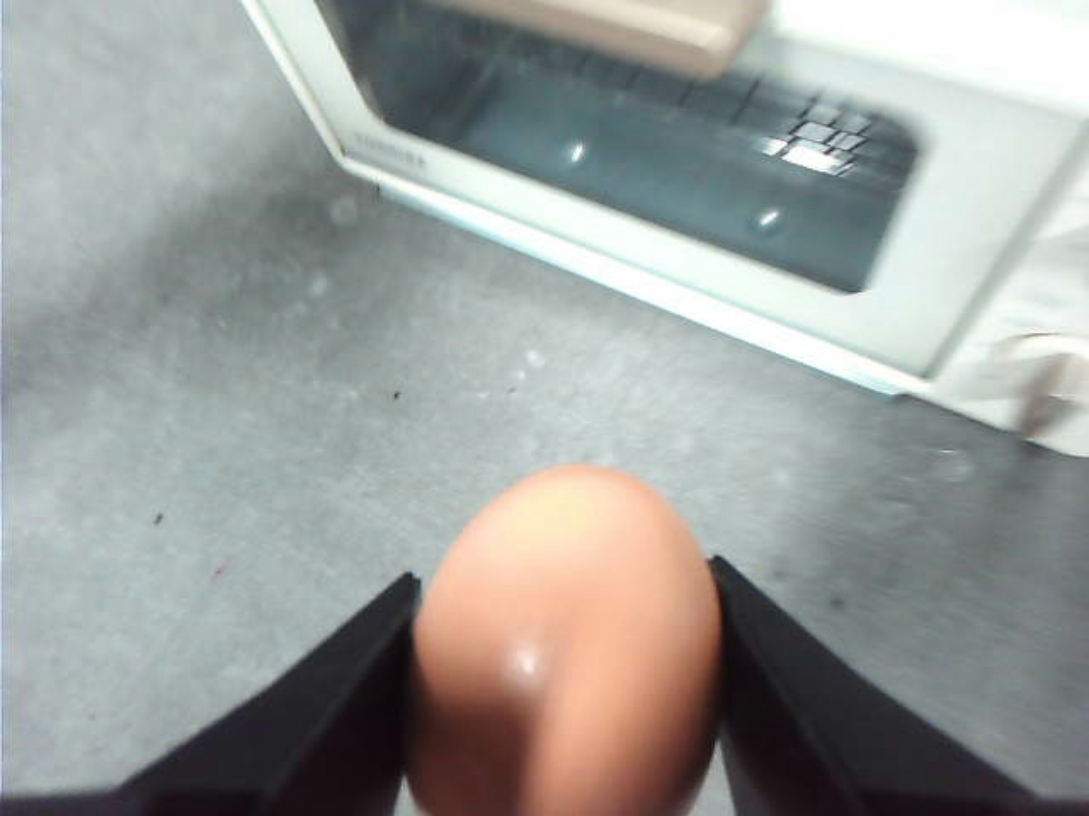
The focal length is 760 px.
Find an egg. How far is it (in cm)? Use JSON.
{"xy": [569, 628], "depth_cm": 8.4}
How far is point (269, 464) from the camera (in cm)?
35.8
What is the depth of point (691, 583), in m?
0.094
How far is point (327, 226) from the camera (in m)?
0.411
